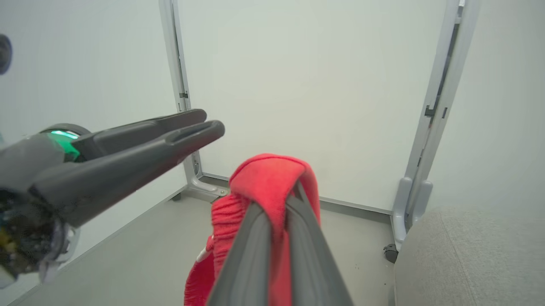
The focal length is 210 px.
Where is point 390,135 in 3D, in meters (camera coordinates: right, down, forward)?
(0.419, -0.063, 0.732)

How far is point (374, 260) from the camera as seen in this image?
698 millimetres

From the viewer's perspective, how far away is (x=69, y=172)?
0.094 m

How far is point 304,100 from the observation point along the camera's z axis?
0.803 m

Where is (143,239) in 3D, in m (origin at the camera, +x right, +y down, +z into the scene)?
(-0.505, 0.341, 0.811)

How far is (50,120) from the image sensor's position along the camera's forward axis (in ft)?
1.733

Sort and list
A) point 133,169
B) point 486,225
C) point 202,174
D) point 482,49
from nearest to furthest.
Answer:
point 133,169 < point 486,225 < point 482,49 < point 202,174

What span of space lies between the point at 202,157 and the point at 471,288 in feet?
3.468

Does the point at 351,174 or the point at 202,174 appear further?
the point at 202,174

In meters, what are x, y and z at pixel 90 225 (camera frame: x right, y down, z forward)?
(-0.588, 0.237, 0.658)

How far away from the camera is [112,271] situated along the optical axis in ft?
2.237

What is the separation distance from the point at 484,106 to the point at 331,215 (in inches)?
25.30

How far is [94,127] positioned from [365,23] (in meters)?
0.901

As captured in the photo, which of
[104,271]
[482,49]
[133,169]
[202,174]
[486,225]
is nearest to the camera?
[133,169]

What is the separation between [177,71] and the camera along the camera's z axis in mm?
886

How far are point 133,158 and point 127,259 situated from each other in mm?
850

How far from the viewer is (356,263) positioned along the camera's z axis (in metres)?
0.691

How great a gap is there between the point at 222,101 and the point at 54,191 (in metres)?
0.892

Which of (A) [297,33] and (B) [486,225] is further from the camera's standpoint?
(A) [297,33]

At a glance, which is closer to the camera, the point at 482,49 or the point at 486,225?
the point at 486,225

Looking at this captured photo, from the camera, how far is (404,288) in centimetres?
41.6

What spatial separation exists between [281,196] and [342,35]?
0.756 m

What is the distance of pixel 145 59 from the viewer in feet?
2.429
